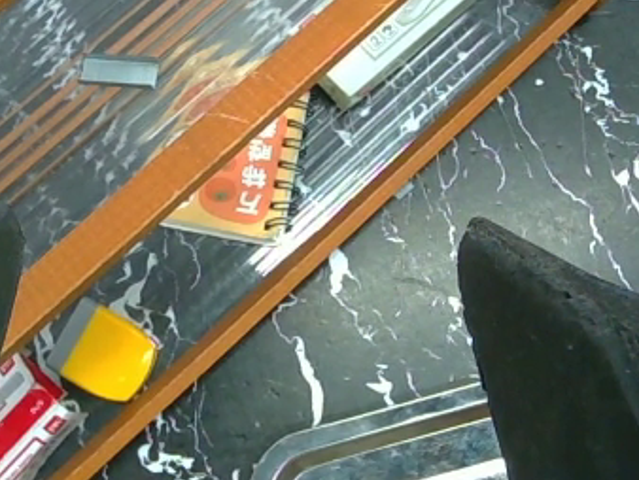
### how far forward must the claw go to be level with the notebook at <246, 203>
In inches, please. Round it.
7

